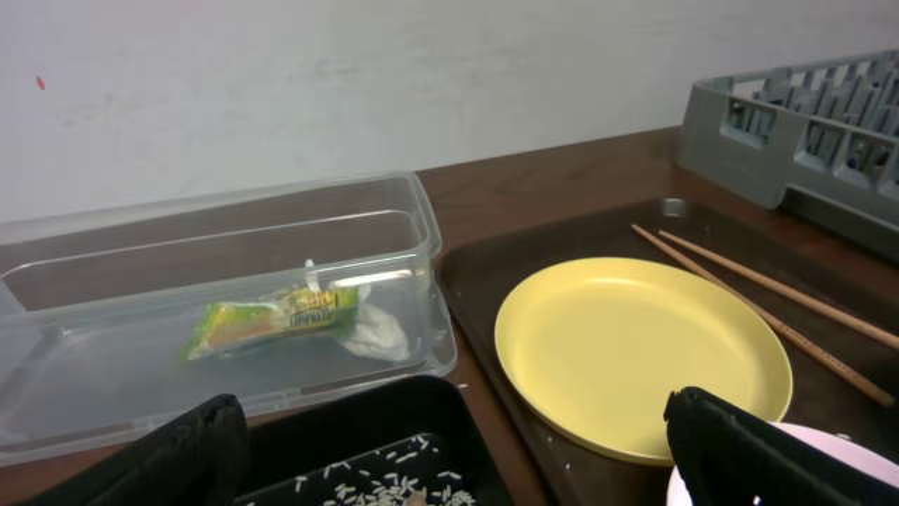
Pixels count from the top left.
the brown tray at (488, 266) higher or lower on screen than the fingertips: Higher.
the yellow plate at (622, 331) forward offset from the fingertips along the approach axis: 207 millimetres.
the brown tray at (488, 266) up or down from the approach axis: Down.
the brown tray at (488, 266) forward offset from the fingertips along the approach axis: 300 millimetres.
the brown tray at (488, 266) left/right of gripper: Right.
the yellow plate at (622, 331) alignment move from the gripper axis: 126 millimetres right, then 127 millimetres down.
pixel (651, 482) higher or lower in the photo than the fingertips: Lower.
